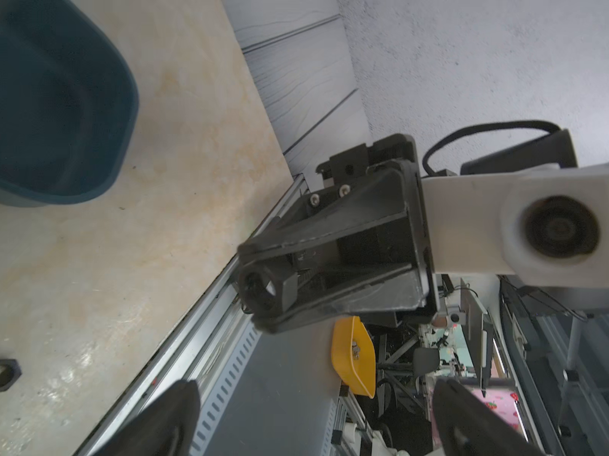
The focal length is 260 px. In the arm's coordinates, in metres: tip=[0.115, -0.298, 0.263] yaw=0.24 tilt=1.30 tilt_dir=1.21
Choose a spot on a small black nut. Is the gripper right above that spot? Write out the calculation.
Small black nut: pixel (11, 373)
Spot straight below the gripper: (18, 381)
Error right in the image ≈ -0.009 m
Error up in the image ≈ 0.005 m
Image right, in the arm's axes = (cos(yaw), sin(yaw)) = (cos(0.24), sin(0.24)) = (0.971, 0.238)
Image up, in the arm's axes = (-sin(yaw), cos(yaw)) = (-0.238, 0.971)
Move = error right × image right + error up × image up = -0.009 × (0.971, 0.238) + 0.005 × (-0.238, 0.971) = (-0.010, 0.003) m
Goal = tip + move = (0.115, -0.298) + (-0.010, 0.003) = (0.105, -0.295) m
Distance to move = √((-0.010)² + 0.003²) = 0.010 m
Lined up (within 0.02 m)? 0.010 < 0.02, so yes
